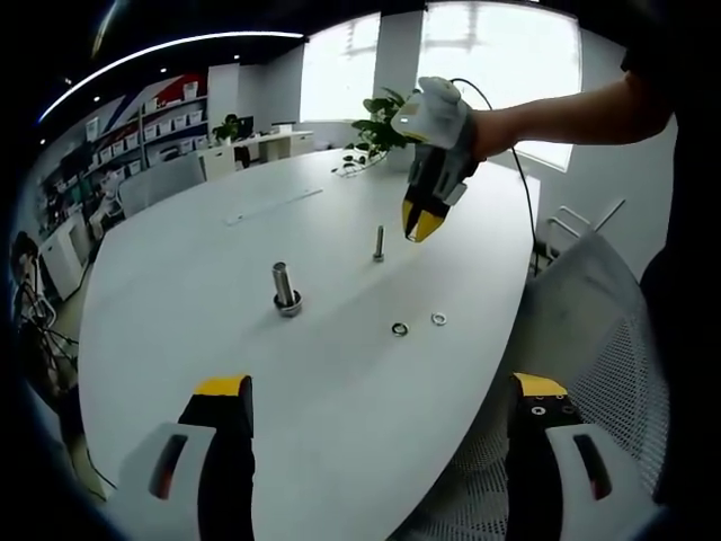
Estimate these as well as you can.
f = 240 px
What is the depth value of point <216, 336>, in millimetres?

Approximately 238 mm.

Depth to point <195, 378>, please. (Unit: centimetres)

Maybe 18.8 cm.

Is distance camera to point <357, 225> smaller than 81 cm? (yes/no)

yes

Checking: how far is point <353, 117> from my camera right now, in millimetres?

Around 2820 mm.

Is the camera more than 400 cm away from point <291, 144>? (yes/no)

no

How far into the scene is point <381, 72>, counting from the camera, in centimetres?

It's about 220.6 cm away.

